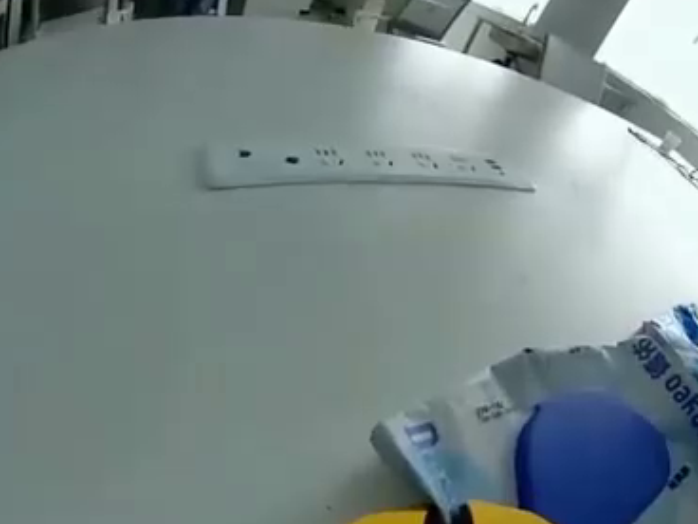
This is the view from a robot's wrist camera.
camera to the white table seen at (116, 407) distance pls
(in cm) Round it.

13 cm

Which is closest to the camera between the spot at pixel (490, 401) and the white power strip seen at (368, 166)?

the spot at pixel (490, 401)

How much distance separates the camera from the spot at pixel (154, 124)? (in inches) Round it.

11 in

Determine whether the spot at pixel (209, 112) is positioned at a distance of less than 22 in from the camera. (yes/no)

yes

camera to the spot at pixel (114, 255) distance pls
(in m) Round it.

0.19 m

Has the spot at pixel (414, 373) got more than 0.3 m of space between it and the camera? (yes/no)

no

